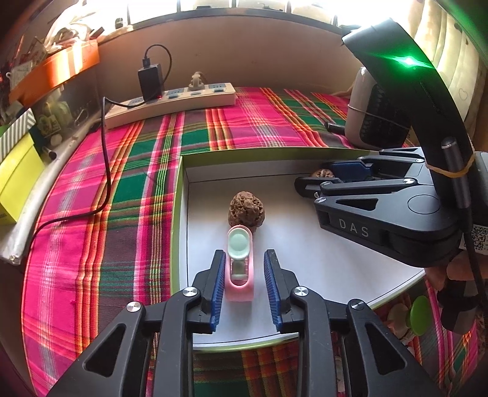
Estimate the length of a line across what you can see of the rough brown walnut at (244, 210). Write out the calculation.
Actual size ≈ 2.7 cm
Edge pixels: (229, 206), (264, 216)
Size in the image = √((264 - 229)² + (216 - 206)²) = 36 px
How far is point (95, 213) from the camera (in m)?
0.15
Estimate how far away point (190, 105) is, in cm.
28.2
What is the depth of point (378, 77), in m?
0.15
